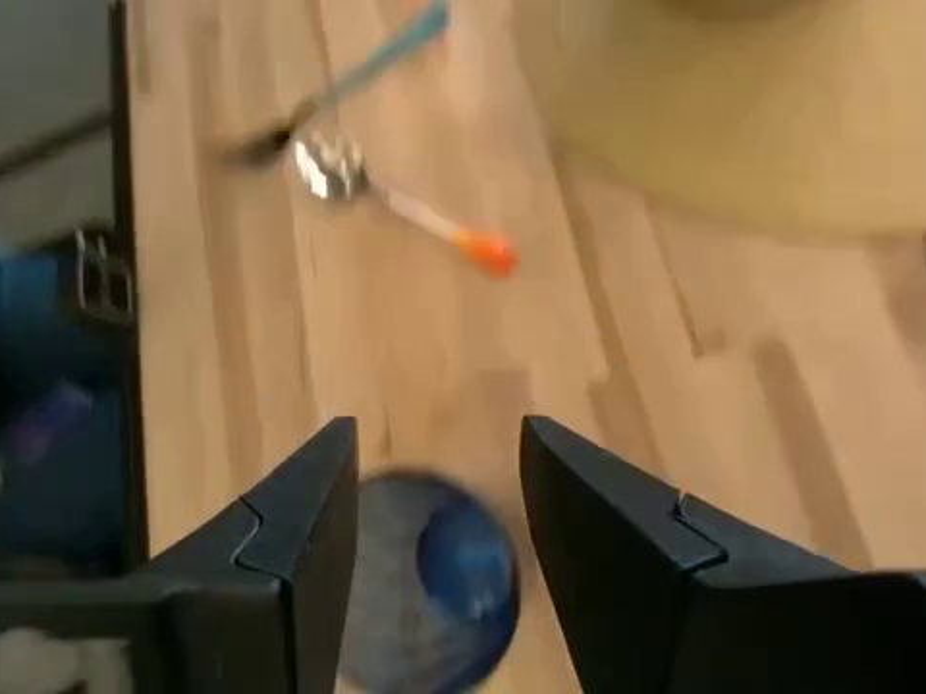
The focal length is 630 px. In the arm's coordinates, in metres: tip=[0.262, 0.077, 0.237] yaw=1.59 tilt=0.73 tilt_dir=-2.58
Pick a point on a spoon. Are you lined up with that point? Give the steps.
Spoon: at (363, 184)
Going straight down, the gripper lands at: (616, 486)
Error right in the image ~ -0.147 m
Error up in the image ~ 0.201 m
Image right, in the arm's axes = (cos(yaw), sin(yaw)) = (cos(1.59), sin(1.59)) = (-0.019, 1.000)
Image up, in the arm's axes = (-sin(yaw), cos(yaw)) = (-1.000, -0.019)
Move = error right * image right + error up * image up = -0.147 * (-0.019, 1.000) + 0.201 * (-1.000, -0.019) = (-0.198, -0.151) m
New position = tip + move = (0.262, 0.077) + (-0.198, -0.151) = (0.064, -0.074) m
Distance to move = sqrt((-0.198)**2 + (-0.151)**2) = 0.249 m
Lined up (within 0.02 m)? 0.249 >= 0.02, so no
